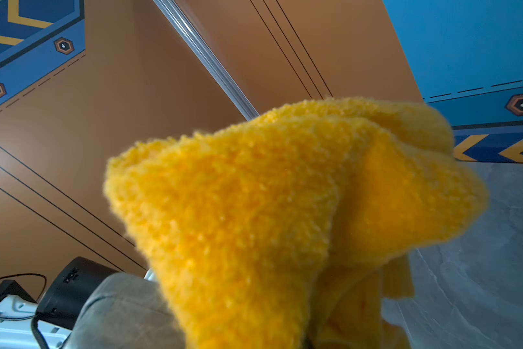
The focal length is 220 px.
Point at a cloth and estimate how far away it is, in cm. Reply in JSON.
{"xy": [276, 215], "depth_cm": 5.4}
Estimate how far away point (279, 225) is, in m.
0.054
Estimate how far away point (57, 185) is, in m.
0.634
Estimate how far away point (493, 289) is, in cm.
31.4
